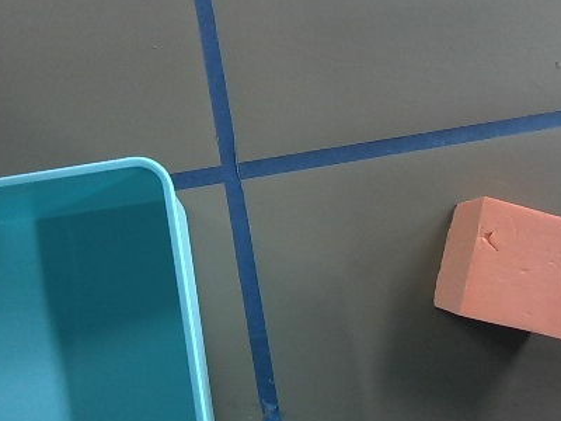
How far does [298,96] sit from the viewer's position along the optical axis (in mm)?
379

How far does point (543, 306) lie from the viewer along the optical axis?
0.32 metres

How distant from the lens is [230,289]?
0.37 meters

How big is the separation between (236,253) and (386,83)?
0.434ft

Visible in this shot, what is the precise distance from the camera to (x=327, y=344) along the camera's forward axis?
0.37m

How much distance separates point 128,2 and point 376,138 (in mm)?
163

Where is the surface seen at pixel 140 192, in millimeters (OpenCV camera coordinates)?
(-71, -9, 340)

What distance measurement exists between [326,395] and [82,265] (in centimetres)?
15.3

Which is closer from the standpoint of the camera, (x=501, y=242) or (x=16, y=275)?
(x=501, y=242)

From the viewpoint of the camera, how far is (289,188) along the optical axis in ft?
1.24

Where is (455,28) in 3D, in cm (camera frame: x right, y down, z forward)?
(10.5, -11.0, 38.2)

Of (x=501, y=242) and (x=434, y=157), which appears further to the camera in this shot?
(x=434, y=157)

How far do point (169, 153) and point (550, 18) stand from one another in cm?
24.4

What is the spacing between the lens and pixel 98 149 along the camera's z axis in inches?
14.79

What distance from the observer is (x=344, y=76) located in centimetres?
38.0

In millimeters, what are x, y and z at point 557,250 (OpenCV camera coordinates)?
(139, 20, 319)

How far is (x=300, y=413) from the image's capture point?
0.37 meters

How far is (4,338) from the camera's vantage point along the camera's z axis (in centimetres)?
36.9

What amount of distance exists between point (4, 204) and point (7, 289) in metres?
0.07

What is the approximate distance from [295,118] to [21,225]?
6.34 inches
